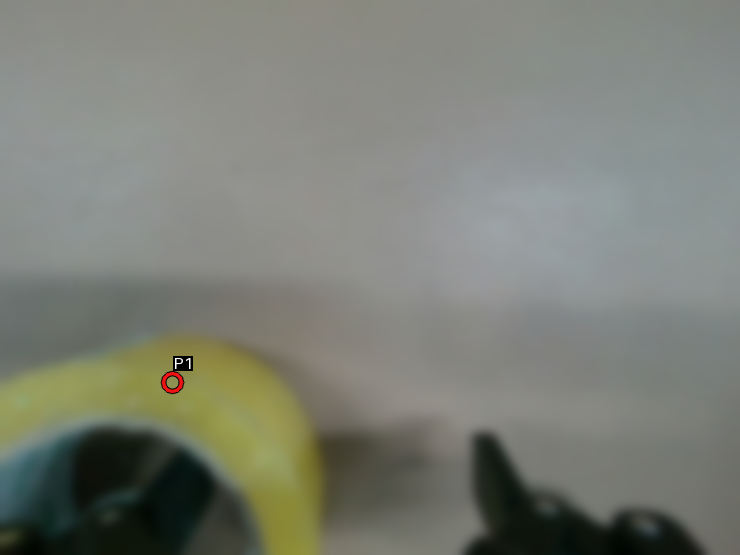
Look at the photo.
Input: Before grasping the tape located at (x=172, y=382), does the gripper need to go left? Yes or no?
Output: Yes.
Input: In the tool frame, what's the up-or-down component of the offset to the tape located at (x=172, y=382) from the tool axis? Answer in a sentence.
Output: The TCP, moving up or down in the tool frame to center on the tape located at (x=172, y=382), needs to go 0.038 m up.
